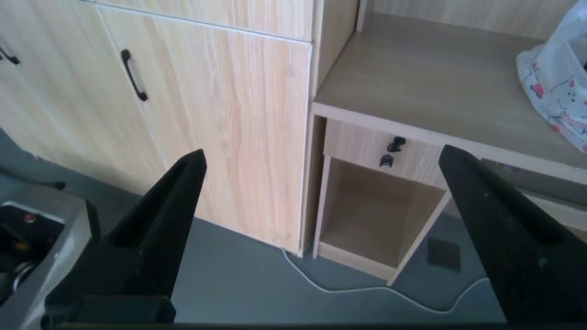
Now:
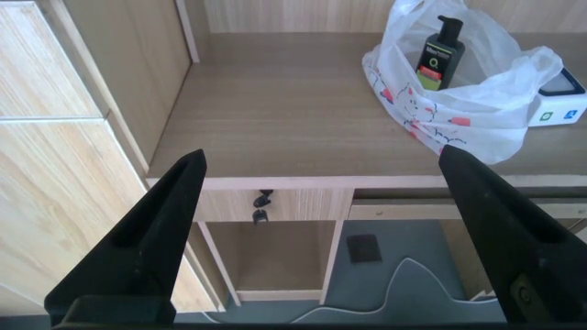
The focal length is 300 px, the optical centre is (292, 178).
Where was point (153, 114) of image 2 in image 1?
[329, 57]
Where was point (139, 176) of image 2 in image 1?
[308, 99]
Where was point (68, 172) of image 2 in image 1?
[261, 83]
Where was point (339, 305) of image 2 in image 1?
[405, 293]
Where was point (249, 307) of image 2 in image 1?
[321, 263]
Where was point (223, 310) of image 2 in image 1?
[300, 255]
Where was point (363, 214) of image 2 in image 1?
hidden
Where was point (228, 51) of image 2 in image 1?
[387, 28]
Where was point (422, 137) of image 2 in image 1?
[565, 132]
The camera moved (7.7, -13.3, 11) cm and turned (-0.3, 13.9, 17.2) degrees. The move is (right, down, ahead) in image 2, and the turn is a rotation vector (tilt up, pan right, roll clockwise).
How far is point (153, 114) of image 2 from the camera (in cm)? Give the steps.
In image 1: (329, 57)
Lens distortion: small
Corrected for the turn = (329, 57) rotated by (0.3, -13.9, -17.2) degrees = (218, 59)
Disparity in x = 218 - 153 = 65 px
Pixels from centre = 218 - 292 = -74 px
Depth = (focal length * move right - pixels from centre * move ahead) / disparity = (300 * 7.7 - (-74) * 11) / 65 = (2310 - (-814)) / 65 = 3124 / 65 = 48.1 cm
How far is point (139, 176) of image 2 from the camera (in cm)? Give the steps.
In image 1: (308, 99)
Lens distortion: small
Corrected for the turn = (308, 99) rotated by (0.3, -13.9, -17.2) degrees = (210, 105)
Disparity in x = 210 - 139 = 71 px
Pixels from centre = 210 - 292 = -82 px
Depth = (focal length * move right - pixels from centre * move ahead) / disparity = (300 * 7.7 - (-82) * 11) / 71 = (2310 - (-902)) / 71 = 3212 / 71 = 45.2 cm
